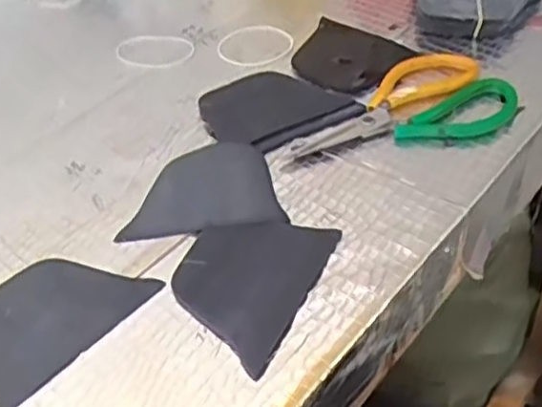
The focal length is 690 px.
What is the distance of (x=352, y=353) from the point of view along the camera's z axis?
40.2 centimetres

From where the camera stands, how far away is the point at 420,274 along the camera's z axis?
0.44m

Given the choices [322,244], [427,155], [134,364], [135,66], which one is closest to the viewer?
[134,364]

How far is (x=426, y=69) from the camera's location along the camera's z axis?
59.4cm

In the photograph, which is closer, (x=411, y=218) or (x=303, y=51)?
(x=411, y=218)

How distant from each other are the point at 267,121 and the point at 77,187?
0.510 ft

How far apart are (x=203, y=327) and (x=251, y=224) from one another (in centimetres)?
8.6

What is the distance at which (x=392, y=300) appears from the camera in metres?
0.42

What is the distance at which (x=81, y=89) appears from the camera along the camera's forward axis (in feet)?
2.03

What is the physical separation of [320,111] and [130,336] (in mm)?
247

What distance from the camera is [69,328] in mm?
424

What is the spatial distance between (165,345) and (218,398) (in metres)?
0.05

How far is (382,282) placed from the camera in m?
0.43

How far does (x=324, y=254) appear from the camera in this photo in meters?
0.45

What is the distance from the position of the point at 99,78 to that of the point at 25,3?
0.700 feet

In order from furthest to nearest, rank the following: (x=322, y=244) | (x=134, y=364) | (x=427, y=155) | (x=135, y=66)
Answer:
(x=135, y=66)
(x=427, y=155)
(x=322, y=244)
(x=134, y=364)

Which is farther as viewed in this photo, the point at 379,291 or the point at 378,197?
the point at 378,197

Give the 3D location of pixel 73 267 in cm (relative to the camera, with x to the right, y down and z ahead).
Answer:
(-13.2, 4.3, 46.0)

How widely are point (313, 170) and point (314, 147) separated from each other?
28 mm

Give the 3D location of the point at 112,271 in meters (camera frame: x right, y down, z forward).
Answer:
(-0.105, 0.045, 0.457)

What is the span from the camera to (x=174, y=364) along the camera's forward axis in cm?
40.3

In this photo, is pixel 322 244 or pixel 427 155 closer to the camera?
pixel 322 244

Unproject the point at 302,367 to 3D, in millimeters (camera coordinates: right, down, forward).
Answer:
(18, 93, 388)
